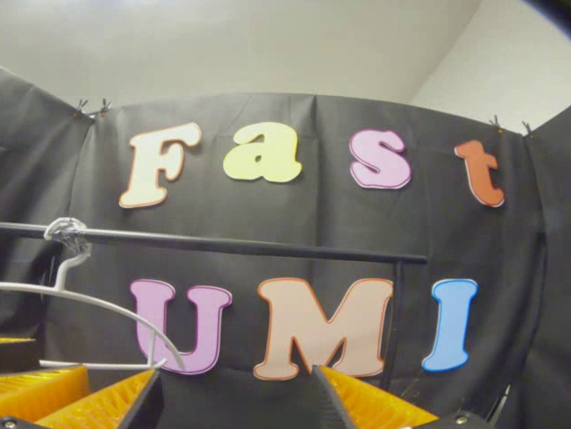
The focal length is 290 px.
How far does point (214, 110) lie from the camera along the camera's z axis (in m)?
0.980

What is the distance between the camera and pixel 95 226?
2.621ft

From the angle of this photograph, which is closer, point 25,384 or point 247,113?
point 25,384

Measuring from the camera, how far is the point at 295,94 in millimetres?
993

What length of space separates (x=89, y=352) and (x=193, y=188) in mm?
697

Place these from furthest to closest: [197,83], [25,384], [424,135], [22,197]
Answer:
[197,83]
[424,135]
[22,197]
[25,384]

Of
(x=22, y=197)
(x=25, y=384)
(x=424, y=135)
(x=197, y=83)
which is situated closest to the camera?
(x=25, y=384)

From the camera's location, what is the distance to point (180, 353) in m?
0.655

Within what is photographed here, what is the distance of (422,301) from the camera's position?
681 millimetres

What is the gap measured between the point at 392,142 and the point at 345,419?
36.89 inches

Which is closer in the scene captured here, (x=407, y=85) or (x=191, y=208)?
(x=191, y=208)

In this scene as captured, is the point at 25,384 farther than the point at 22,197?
No

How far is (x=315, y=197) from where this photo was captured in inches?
31.73

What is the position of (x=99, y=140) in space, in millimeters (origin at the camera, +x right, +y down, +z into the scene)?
(-744, -383, 963)

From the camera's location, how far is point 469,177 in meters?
0.825

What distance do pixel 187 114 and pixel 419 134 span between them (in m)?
0.845

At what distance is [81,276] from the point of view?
0.746 metres

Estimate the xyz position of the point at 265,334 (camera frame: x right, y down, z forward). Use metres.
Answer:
(-0.043, 0.346, 0.669)

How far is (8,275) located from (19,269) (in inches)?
1.85

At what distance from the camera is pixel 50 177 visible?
0.774 metres

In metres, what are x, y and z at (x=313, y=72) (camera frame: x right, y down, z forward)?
(0.203, -0.965, 1.505)

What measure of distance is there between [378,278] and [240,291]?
0.367 meters

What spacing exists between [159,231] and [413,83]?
1700 mm
